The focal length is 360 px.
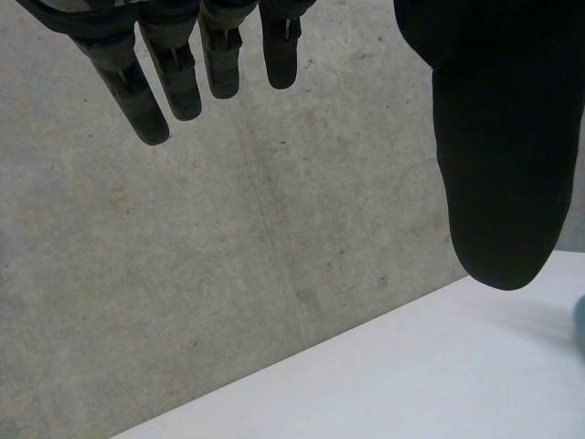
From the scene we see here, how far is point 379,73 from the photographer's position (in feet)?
2.631

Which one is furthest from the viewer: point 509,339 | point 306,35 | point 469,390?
point 306,35

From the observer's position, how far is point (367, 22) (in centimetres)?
79.0

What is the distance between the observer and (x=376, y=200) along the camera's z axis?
0.803m

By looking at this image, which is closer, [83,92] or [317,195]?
[83,92]

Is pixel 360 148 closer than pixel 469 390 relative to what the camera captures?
No

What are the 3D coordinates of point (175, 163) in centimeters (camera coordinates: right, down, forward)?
(-21.9, -11.1, 66.8)

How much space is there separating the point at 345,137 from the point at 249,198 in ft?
0.821

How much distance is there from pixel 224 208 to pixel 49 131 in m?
0.321

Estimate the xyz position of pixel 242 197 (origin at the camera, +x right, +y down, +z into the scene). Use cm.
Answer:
(-10.0, -5.0, 70.9)

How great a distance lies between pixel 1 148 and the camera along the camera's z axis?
0.582m

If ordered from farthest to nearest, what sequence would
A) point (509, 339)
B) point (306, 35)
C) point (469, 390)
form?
point (306, 35) > point (509, 339) > point (469, 390)

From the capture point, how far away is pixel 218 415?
1.984 ft

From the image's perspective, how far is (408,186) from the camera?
32.63 inches

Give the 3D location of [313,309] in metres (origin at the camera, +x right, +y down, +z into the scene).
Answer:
(0.042, 0.184, 0.759)

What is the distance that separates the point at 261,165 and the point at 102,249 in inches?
13.02

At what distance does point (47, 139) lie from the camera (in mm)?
602

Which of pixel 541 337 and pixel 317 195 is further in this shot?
pixel 317 195

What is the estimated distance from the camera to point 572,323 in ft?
1.867

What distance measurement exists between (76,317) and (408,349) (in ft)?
1.917

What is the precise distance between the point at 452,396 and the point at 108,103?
72.0 cm

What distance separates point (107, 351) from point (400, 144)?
2.405 feet

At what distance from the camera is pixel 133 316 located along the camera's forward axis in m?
0.649
